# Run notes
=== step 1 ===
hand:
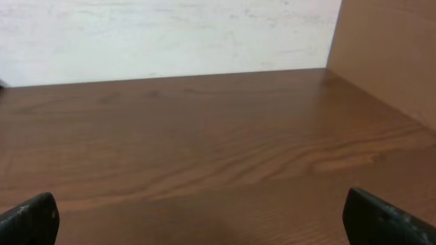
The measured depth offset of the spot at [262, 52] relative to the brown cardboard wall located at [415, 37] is 13 cm.
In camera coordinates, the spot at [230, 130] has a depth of 43 cm.
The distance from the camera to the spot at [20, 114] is 42 cm.
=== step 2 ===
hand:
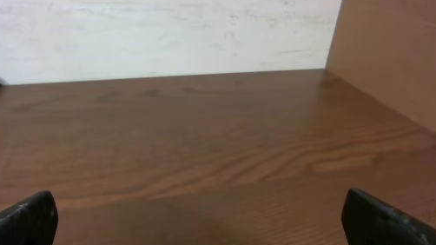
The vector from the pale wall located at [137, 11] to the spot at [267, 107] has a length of 29 cm.
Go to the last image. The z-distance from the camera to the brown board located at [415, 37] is 49 cm.
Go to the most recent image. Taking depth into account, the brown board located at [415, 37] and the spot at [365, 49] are 10 cm apart.
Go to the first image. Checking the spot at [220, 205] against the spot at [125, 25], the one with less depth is the spot at [220, 205].
